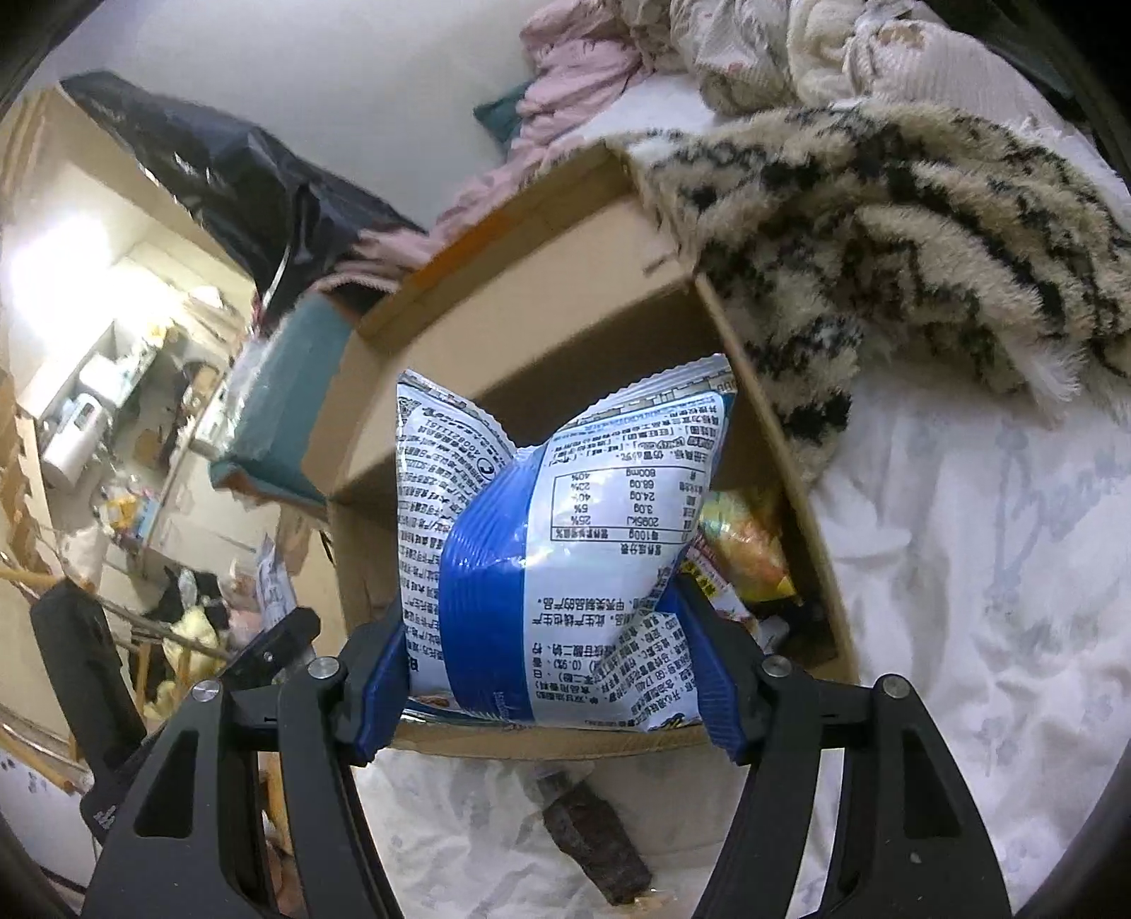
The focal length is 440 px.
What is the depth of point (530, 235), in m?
0.314
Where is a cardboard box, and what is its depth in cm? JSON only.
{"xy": [563, 298], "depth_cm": 22.4}
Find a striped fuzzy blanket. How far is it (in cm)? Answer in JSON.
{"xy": [850, 237], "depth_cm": 17.2}
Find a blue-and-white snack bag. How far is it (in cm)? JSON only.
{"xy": [539, 560], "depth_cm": 8.5}
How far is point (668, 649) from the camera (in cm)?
8.7
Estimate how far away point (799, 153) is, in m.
0.163
